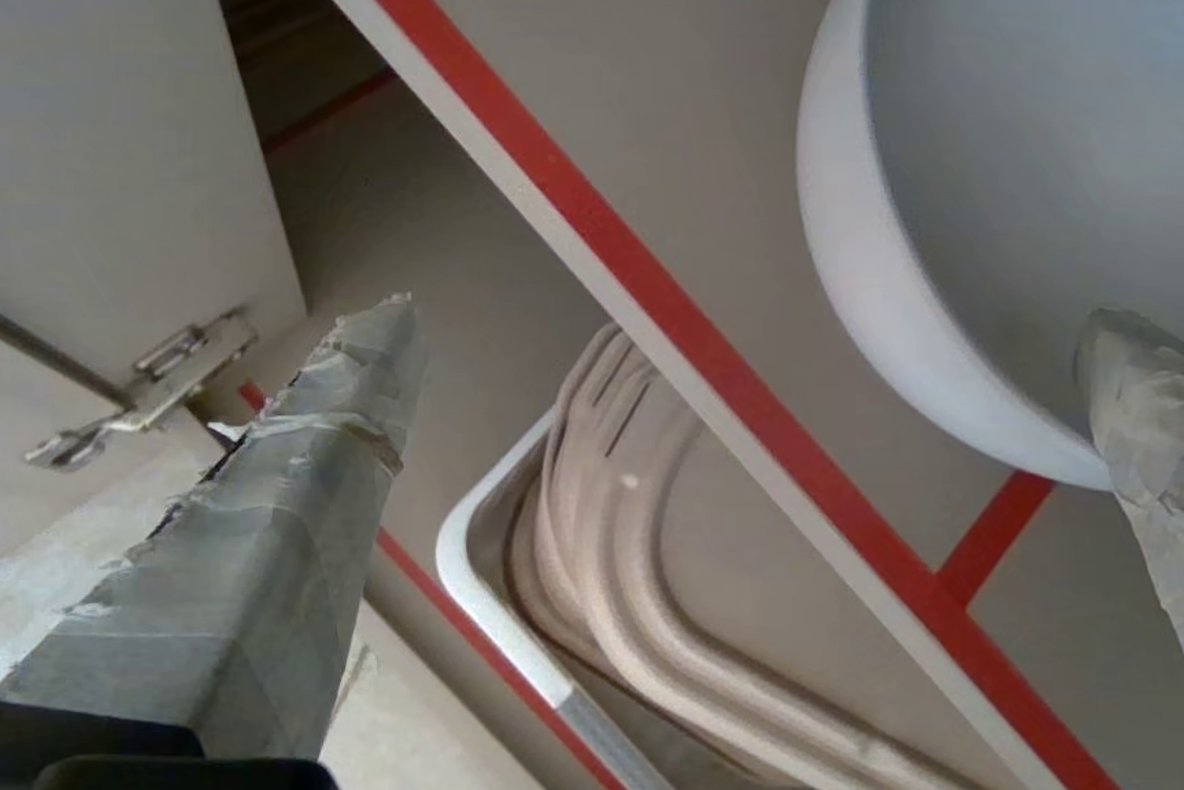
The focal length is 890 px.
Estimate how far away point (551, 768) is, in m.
0.53
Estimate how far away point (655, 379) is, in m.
0.28
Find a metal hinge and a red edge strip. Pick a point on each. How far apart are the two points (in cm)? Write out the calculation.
Metal hinge: pixel (177, 366), depth ≈ 43.0 cm
Red edge strip: pixel (877, 554), depth ≈ 18.3 cm
Gap across the image ≈ 28.8 cm
Depth gap = 43.0 − 18.3 = 24.7 cm
Total distance = √(gap across the image² + depth gap²) = √(28.8² + 24.7²) = 37.9 cm
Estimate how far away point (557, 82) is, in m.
0.17
